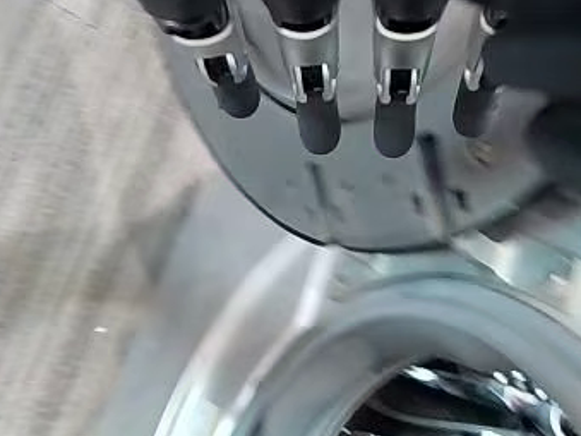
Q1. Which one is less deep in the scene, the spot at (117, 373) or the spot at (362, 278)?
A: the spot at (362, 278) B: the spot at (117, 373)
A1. A

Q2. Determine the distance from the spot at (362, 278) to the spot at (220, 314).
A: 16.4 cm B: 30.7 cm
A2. A

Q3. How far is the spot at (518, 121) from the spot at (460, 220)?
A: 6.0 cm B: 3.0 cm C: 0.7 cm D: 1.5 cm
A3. A

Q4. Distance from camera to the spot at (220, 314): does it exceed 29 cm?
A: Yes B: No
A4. A

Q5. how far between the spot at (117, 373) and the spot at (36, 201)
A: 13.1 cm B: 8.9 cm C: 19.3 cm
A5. C

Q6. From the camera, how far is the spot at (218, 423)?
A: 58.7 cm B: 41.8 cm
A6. B

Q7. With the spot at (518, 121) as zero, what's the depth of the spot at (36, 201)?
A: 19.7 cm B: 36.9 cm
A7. B

